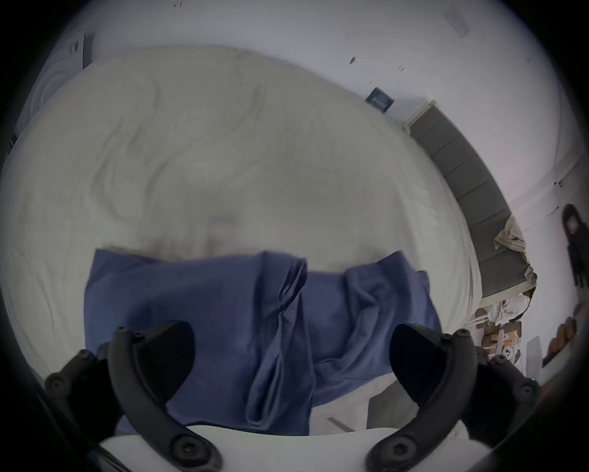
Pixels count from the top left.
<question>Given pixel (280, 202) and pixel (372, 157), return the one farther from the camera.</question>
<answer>Out of pixel (280, 202) and pixel (372, 157), the one further from the camera is pixel (372, 157).</answer>
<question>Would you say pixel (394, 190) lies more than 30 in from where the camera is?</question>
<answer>nope</answer>
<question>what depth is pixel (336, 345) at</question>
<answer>The camera is separated from pixel (336, 345) by 6.5 in.</answer>
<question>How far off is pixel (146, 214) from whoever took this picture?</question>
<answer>Pixel (146, 214) appears at a camera distance of 5.3 in.</answer>
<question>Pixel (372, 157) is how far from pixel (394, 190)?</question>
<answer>The Euclidean distance from pixel (394, 190) to pixel (372, 157) measures 3.9 in.</answer>
